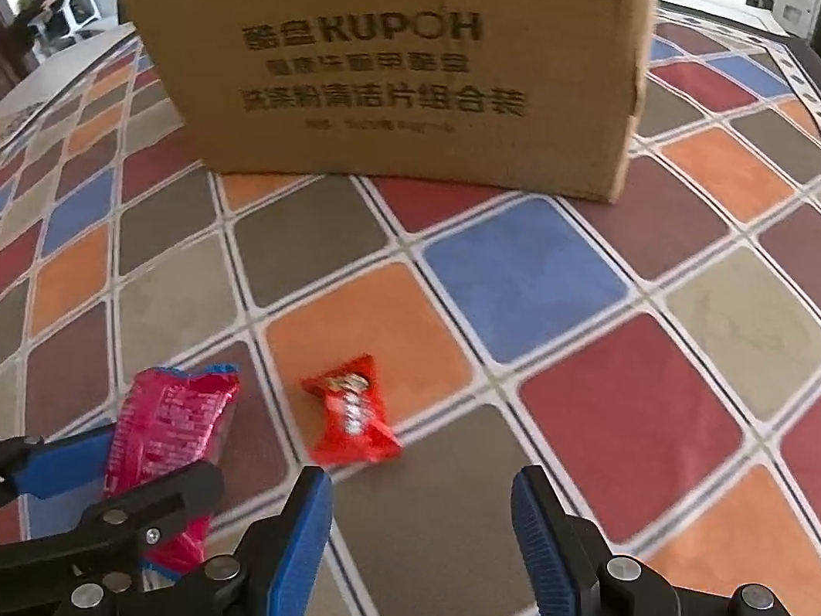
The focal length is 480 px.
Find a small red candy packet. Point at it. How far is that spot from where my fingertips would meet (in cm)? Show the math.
Where the fingertips would meet: at (425, 480), depth ≈ 12.9 cm
Small red candy packet: at (357, 425), depth ≈ 15.2 cm
Ahead = object depth - fingertip depth = 15.2 - 12.9 = 2.3 cm
Right of the fingertips ≈ -2.2 cm
Down from the fingertips ≈ -1.2 cm
Distance = √(ahead² + right² + down²) = √(2.3² + (-2.2)² + (-1.2)²) = 3.4 cm
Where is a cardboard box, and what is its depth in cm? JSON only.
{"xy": [455, 21], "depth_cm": 14.3}
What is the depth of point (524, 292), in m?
0.187
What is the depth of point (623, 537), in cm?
13.4
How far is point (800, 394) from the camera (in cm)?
14.7
